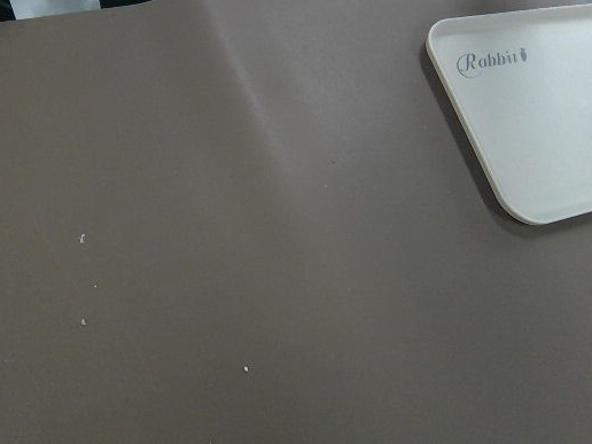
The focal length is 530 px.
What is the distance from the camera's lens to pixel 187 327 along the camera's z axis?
1.210 feet

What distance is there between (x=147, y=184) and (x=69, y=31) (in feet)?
0.503

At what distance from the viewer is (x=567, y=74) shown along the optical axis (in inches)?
21.47

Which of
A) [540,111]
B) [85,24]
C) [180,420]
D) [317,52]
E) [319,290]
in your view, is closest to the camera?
[180,420]

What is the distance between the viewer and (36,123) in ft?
1.306

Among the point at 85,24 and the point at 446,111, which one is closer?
the point at 85,24

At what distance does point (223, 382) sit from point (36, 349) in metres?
0.123

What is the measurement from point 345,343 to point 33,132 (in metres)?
0.280

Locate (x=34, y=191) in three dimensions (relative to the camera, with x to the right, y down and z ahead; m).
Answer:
(-0.188, -0.022, 0.379)

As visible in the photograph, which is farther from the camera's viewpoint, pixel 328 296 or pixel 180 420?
pixel 328 296

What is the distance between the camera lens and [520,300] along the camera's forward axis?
0.436 metres

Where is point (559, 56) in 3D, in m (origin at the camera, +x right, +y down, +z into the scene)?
(0.271, -0.170, 0.552)

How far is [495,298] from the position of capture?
0.432 meters

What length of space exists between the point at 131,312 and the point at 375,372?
0.582ft

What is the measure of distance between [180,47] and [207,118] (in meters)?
0.073

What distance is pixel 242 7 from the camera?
483mm

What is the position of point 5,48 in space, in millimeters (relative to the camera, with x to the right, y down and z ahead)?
(-231, -138, 415)

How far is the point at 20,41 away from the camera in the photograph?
1.379 ft

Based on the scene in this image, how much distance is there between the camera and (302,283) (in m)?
0.399

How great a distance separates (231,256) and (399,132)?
191 millimetres

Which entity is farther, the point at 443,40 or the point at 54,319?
the point at 443,40

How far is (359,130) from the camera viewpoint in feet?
1.519

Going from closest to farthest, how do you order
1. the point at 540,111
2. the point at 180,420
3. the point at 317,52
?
the point at 180,420 < the point at 317,52 < the point at 540,111
